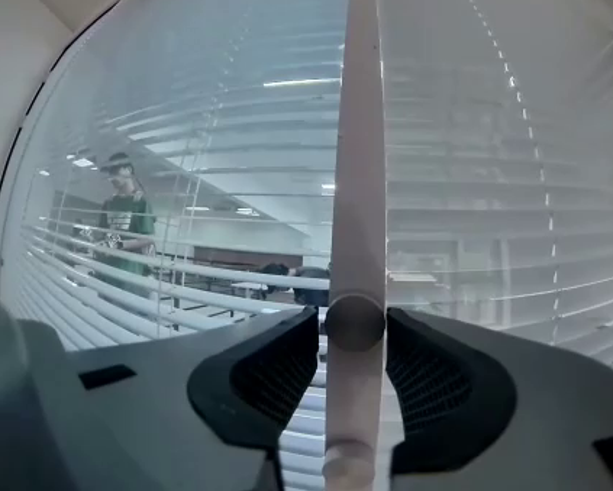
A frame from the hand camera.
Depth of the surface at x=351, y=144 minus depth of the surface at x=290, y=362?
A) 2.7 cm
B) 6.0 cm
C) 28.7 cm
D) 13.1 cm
A) 2.7 cm
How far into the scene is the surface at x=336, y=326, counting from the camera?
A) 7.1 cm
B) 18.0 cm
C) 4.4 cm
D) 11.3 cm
D) 11.3 cm
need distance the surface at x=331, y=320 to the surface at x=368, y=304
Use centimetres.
2.1 cm
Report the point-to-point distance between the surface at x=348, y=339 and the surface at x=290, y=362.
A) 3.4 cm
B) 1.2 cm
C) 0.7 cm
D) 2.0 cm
A) 3.4 cm
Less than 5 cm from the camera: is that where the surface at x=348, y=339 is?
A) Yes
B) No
B) No
